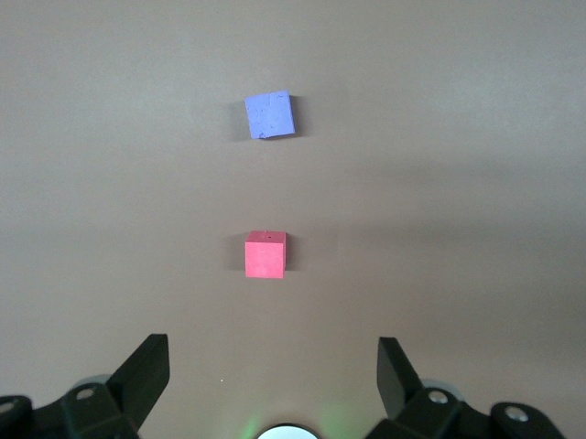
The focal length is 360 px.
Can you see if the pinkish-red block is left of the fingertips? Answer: yes
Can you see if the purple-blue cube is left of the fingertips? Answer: yes
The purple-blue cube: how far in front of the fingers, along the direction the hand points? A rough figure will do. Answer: Along where the gripper points, the separation between its tips and the purple-blue cube is 355 mm.
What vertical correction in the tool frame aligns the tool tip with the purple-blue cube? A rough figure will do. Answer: In the gripper's frame, the purple-blue cube sits relative to its pointing line, up or down, at 187 mm up.
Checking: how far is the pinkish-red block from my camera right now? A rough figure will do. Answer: Along the camera's viewing axis, the pinkish-red block is 549 mm out.
